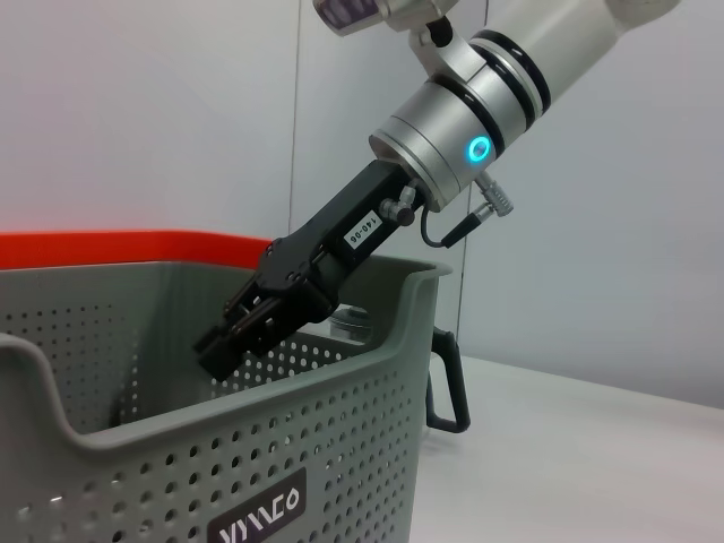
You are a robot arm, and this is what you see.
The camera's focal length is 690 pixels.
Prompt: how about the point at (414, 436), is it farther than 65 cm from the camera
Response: Nope.

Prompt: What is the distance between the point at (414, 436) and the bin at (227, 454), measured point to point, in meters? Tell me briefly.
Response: distance from the point at (414, 436) to the bin at (227, 454) is roughly 0.163 m

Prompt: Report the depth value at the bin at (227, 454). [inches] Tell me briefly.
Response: In this image, the depth of the bin at (227, 454) is roughly 10.2 in.

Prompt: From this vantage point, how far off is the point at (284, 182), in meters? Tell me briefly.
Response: The range from the camera to the point at (284, 182) is 0.673 m.

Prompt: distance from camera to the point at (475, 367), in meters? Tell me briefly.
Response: The point at (475, 367) is at a depth of 0.939 m.

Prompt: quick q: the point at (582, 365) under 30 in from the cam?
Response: Nope.

